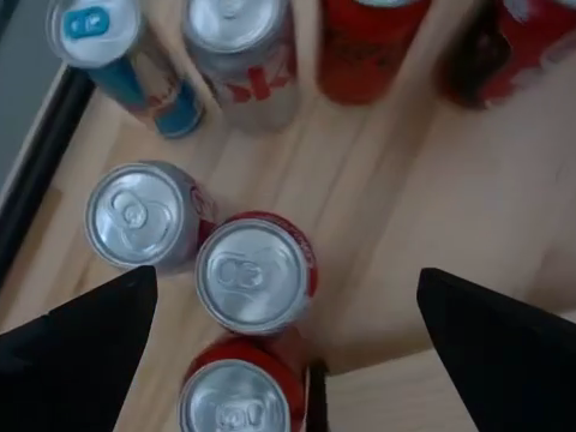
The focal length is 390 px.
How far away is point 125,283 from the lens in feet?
0.287

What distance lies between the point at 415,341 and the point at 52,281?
29.2 centimetres

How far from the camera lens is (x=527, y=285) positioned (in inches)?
11.45

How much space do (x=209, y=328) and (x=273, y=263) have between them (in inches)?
5.70

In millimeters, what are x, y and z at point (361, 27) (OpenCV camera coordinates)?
(38, -98, 206)

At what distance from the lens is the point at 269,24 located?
0.645 feet

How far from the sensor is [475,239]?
0.296 metres

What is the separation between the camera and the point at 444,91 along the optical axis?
1.010ft

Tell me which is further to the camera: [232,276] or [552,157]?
[552,157]

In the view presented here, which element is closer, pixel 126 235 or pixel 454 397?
pixel 126 235

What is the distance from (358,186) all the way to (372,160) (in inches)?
0.92

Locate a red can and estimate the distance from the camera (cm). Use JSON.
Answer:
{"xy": [256, 275], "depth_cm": 18.0}

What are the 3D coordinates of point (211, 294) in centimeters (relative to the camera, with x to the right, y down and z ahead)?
(-3.6, 3.7, 17.9)

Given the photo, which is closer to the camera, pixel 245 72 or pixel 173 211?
pixel 173 211

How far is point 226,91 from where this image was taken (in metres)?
0.233

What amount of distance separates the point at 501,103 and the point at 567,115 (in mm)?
46

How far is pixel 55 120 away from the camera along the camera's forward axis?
30.7cm

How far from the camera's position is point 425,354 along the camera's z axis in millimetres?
249
